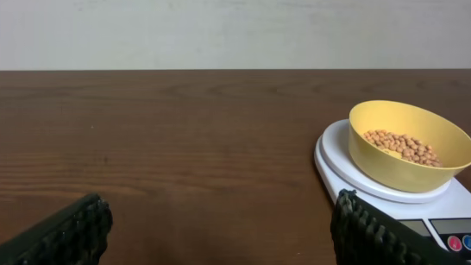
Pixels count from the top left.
How far the fingers are from the bowl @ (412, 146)?
approximately 31.7 cm

